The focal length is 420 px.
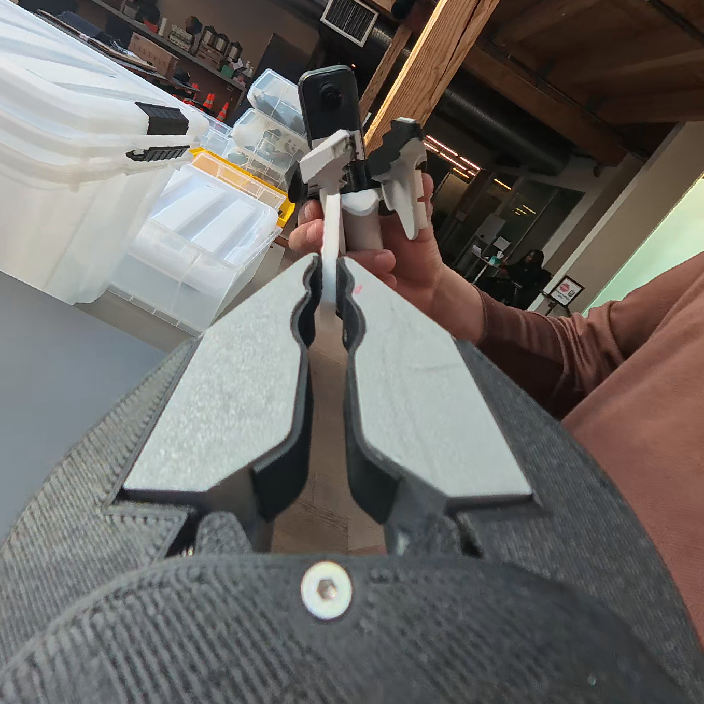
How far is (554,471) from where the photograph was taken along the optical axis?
73 millimetres

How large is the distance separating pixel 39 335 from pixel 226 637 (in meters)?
0.373

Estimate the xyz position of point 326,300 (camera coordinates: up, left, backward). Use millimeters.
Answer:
(18, 10, -135)

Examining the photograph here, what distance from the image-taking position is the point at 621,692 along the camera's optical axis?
49 millimetres

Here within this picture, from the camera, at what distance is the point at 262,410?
0.079m

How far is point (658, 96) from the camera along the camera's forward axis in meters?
4.719

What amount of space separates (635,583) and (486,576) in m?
0.021

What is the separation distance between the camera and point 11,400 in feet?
0.899

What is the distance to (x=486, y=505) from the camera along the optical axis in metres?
0.068

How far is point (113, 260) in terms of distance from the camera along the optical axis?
2.219 feet

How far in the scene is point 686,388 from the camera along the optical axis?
0.245 metres

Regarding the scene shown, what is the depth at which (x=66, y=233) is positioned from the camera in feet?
1.481

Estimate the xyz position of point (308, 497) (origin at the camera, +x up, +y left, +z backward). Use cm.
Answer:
(-54.0, 18.6, -169.0)

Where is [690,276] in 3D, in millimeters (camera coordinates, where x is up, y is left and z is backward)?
(66, -272, -351)
